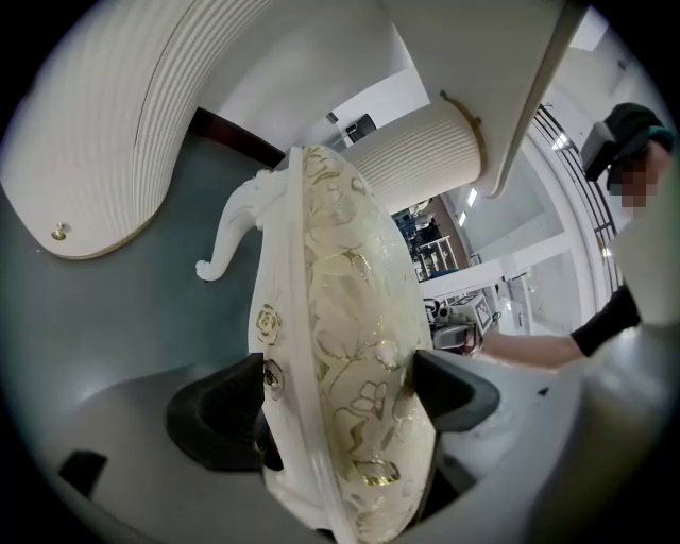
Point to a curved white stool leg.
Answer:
(228, 239)

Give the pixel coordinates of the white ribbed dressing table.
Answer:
[107, 139]

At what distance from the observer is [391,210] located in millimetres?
526

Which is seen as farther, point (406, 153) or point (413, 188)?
point (413, 188)

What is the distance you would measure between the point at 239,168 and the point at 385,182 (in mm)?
576

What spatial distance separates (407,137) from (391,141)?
44 mm

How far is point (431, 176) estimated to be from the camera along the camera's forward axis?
382mm

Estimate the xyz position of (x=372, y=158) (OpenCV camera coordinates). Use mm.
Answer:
(85, -314, 382)

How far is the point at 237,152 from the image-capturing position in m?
0.520

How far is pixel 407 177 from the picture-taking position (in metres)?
0.393

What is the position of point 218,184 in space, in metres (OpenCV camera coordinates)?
(-0.425, -0.308, 0.433)

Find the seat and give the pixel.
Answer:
(340, 286)

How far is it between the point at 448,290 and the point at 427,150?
6.152 ft

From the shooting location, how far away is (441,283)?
70.90 inches

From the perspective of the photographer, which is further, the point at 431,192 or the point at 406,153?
the point at 431,192

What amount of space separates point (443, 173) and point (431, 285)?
1776 millimetres

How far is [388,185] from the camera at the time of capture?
417 mm

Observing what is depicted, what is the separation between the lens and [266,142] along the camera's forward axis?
21.04 inches

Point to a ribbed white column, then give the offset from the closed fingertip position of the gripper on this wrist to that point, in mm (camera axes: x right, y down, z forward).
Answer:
(421, 154), offset (200, -362, 225)

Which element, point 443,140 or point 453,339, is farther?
point 443,140

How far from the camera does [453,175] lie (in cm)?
37.6
